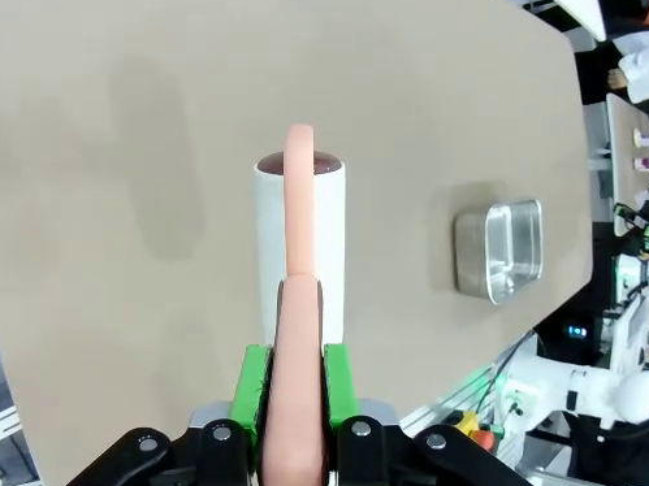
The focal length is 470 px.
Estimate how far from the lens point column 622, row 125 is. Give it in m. 1.805m
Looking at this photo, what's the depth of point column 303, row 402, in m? 0.121m
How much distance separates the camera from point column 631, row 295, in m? 1.821m
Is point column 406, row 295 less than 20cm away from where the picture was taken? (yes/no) no
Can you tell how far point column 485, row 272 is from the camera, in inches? 22.0in
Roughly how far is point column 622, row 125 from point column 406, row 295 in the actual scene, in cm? 188.1cm
